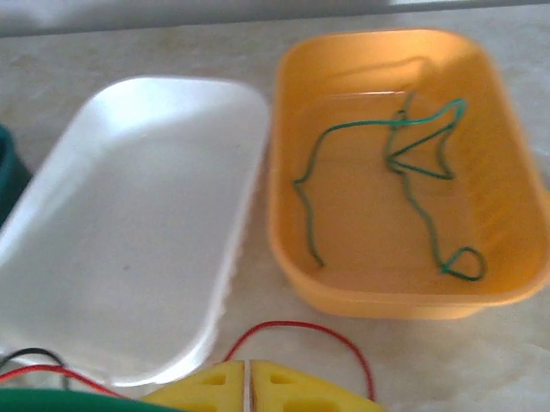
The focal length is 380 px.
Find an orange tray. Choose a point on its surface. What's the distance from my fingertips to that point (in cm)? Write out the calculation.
Where the fingertips would meet: at (242, 380), depth ≈ 9.3 cm
Orange tray: at (501, 174), depth ≈ 25.6 cm
Ahead = object depth - fingertip depth = 25.6 - 9.3 = 16.3 cm
Right of the fingertips ≈ 17.7 cm
Down from the fingertips ≈ -7.7 cm
Straight-line distance = sqrt(ahead^2 + right^2 + down^2) = sqrt(16.3^2 + 17.7^2 + (-7.7)^2) = 25.3 cm
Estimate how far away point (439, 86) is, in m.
0.331
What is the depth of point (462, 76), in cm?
30.7
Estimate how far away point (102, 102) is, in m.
0.328
